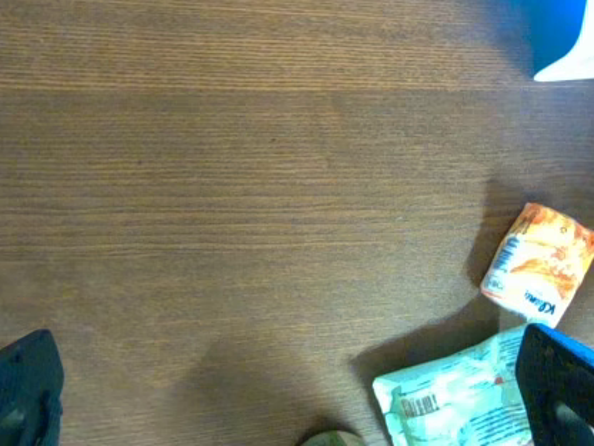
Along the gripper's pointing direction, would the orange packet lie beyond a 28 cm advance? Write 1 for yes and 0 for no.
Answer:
0
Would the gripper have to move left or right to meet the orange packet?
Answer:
Right for the orange packet.
